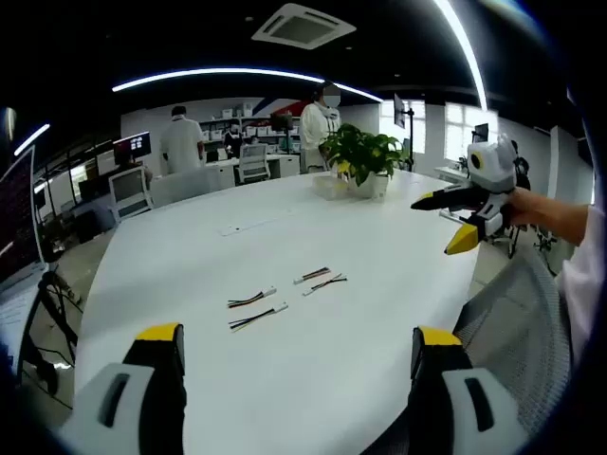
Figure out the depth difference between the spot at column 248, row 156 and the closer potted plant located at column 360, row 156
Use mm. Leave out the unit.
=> 2253
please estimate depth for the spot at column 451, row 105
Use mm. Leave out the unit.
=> 3523
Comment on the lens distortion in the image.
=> The wide-angle lens bends straight lines and leaves the corners dark.
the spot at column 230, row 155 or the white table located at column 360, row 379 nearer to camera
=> white table located at column 360, row 379
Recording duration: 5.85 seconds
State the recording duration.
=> The recording duration is 5.85 seconds.
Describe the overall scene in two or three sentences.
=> A large white table in an office holds several short wire pieces with white connectors and a leafy green plant. A hand at the right holds a gripper with black and yellow tips, and two more black and yellow gripper fingers show at the bottom edge. People, chairs, desks and monitors are visible in the background.
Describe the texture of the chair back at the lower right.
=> Fine grey mesh
